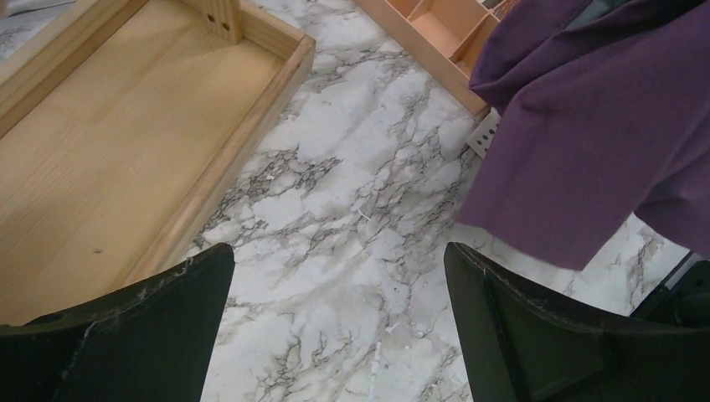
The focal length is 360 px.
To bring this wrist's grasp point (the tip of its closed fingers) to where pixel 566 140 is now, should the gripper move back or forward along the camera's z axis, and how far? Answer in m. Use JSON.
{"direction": "forward", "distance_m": 0.104}

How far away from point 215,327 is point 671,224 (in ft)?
1.042

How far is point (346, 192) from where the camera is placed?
446 mm

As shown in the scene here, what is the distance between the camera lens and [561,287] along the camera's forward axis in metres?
0.472

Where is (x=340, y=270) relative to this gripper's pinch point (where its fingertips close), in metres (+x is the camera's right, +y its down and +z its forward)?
(-0.013, 0.056, 0.266)

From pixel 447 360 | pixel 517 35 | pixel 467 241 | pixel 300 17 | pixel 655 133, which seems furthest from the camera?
pixel 300 17

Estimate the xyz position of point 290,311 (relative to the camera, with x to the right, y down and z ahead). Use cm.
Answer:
(-7.3, 11.5, 38.9)

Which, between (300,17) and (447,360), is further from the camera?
(300,17)

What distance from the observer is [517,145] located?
27.4cm

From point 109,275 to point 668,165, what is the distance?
47.0cm

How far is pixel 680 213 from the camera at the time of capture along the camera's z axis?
25.7 cm

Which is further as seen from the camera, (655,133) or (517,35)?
(517,35)

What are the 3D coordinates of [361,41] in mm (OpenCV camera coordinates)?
(4, -238, 525)

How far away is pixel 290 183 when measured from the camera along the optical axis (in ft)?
1.423

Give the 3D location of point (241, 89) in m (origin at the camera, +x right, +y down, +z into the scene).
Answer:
(-0.146, -0.145, 0.451)

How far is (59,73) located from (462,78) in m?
0.488

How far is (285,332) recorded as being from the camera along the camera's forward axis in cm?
38.1

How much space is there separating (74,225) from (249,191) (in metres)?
0.174

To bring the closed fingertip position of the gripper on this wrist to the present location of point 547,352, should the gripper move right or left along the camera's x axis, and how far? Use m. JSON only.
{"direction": "right", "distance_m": 0.045}

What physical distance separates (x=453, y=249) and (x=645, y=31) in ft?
0.630

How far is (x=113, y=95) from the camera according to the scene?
1.360ft

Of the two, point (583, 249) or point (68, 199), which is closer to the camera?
point (583, 249)

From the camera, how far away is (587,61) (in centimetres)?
22.9

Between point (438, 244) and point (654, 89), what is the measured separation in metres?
0.281

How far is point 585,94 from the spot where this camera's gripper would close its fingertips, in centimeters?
19.7

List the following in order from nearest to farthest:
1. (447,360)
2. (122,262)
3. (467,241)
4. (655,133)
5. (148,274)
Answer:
(655,133)
(148,274)
(122,262)
(447,360)
(467,241)

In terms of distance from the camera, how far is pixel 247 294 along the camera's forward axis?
1.262 feet
